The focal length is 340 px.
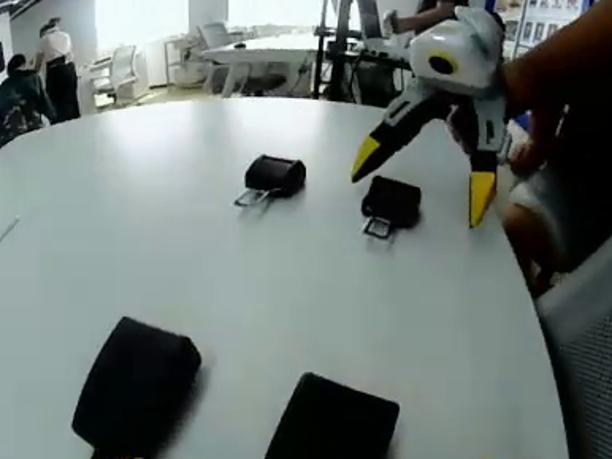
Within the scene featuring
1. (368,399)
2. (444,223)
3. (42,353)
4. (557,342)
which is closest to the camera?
(368,399)

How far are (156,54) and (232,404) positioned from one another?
435.9 cm

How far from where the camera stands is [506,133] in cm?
26.4

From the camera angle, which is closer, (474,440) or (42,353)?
(474,440)

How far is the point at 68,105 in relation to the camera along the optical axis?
2391mm

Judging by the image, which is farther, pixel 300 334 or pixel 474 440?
pixel 300 334

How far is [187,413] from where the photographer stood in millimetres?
149

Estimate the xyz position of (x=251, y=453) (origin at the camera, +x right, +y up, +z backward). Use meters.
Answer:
(-0.027, -0.107, -0.134)

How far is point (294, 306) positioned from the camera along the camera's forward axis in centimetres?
21.1

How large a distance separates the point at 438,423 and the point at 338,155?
0.32m

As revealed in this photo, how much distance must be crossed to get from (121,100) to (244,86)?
2023 mm

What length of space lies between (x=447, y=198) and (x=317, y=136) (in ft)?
0.64

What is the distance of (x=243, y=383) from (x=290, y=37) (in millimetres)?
2621

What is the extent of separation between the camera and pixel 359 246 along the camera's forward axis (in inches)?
10.27

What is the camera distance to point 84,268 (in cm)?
23.8

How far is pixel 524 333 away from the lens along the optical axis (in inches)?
7.75

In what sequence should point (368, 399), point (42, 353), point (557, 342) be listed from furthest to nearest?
point (557, 342) > point (42, 353) > point (368, 399)

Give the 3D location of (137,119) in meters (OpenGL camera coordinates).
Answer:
(-0.317, 0.227, -0.566)

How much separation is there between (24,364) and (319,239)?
24.8 cm

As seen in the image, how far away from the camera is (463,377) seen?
17.0 centimetres

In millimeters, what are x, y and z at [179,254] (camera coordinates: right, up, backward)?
(-98, -16, -250)

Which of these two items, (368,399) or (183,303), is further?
(183,303)

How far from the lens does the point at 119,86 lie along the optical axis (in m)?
2.92
